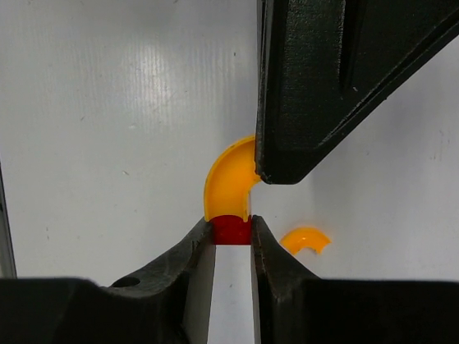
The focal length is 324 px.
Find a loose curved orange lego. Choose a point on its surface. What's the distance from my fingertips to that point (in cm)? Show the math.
Where the fingertips would meet: pixel (232, 222), depth: about 14.9 cm
Loose curved orange lego: pixel (305, 239), depth: about 28.3 cm
Ahead = object depth - fingertip depth = 28.3 - 14.9 = 13.4 cm
Right of the fingertips: about 5.8 cm
Down from the fingertips: about 3.2 cm
Total distance = sqrt(ahead^2 + right^2 + down^2) = sqrt(13.4^2 + 5.8^2 + 3.2^2) = 14.9 cm
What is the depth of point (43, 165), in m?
0.279
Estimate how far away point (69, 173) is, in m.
0.279
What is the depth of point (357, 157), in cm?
27.8
